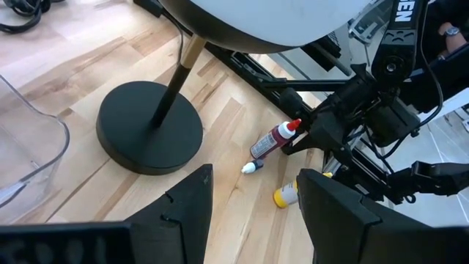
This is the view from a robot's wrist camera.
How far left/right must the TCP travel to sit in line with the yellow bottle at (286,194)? right: 7.6 centimetres
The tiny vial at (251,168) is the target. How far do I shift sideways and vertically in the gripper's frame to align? right: 1.6 centimetres, down: 14.5 centimetres
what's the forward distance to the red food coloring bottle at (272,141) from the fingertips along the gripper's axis 29.2 centimetres
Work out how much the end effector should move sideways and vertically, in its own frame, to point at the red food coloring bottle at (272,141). right: 5.3 centimetres, down: 9.8 centimetres
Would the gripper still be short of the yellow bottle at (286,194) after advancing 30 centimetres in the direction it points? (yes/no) no
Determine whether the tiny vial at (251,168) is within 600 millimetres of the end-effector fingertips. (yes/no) yes
